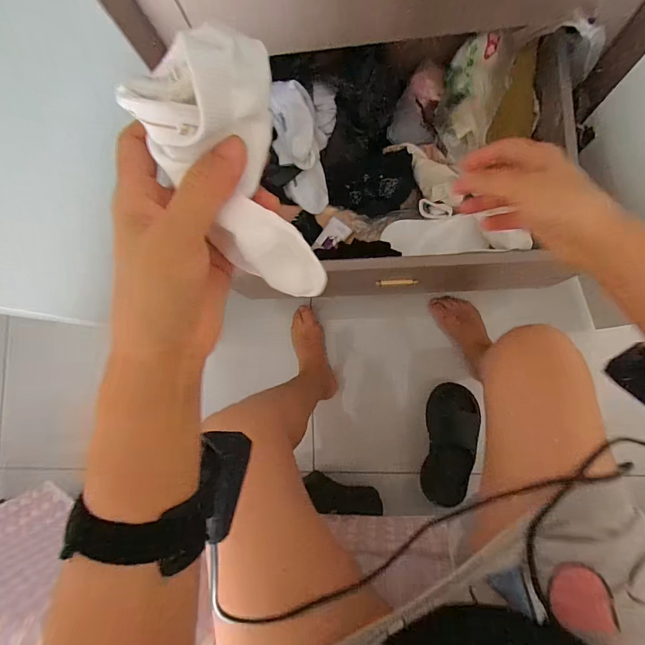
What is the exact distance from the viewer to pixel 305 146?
0.68 m

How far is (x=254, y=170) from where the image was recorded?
0.622 ft

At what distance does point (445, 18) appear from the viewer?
65.7 centimetres

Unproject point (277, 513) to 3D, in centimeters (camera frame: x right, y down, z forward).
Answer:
(-5.1, 22.0, 43.7)

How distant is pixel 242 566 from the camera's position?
1.290 feet

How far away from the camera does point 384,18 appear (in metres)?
0.68

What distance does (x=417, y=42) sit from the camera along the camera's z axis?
67.5 cm

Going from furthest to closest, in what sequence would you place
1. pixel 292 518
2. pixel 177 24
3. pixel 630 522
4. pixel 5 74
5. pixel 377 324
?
pixel 377 324
pixel 177 24
pixel 5 74
pixel 292 518
pixel 630 522

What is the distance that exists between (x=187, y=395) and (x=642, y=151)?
71.7 cm

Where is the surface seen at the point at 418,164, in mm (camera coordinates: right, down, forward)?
(179, -294, 708)

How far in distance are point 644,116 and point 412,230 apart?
14.24 inches

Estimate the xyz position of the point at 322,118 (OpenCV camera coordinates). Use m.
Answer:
(-0.001, -0.375, 0.698)

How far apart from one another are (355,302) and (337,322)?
0.10 metres

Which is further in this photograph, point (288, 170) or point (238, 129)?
point (288, 170)

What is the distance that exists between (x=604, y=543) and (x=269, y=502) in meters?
0.32

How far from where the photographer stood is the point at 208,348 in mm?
213

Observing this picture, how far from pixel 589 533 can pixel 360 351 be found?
109.4 cm

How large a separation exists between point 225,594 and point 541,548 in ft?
0.98

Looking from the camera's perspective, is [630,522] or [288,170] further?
[288,170]

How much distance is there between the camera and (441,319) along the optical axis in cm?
86.0

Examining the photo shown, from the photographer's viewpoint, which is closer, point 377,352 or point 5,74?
point 5,74

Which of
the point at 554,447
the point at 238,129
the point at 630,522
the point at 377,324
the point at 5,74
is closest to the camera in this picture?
the point at 238,129

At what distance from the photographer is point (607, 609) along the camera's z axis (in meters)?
0.31
